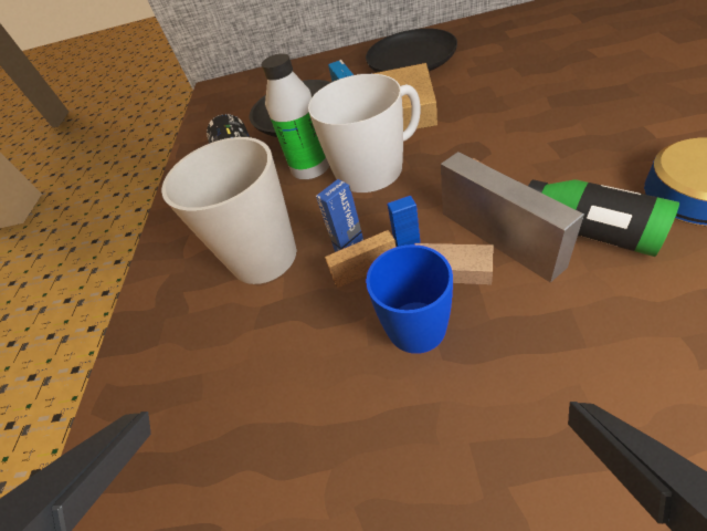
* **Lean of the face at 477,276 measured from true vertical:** 2 deg
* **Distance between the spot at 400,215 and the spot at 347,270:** 6.9 cm
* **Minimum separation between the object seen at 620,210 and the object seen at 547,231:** 1.6 cm
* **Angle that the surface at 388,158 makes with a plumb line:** 6 deg
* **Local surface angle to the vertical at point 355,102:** 4 deg
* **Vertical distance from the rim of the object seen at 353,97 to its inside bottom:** 8.9 cm
